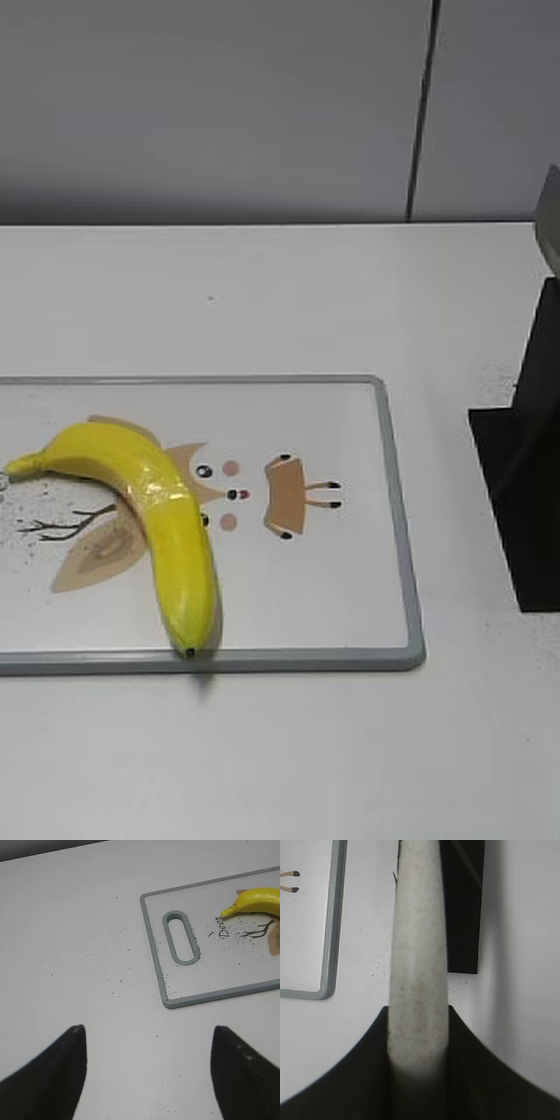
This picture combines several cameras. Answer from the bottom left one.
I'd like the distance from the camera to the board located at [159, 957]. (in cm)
41.2
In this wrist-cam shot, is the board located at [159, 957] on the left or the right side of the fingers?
right
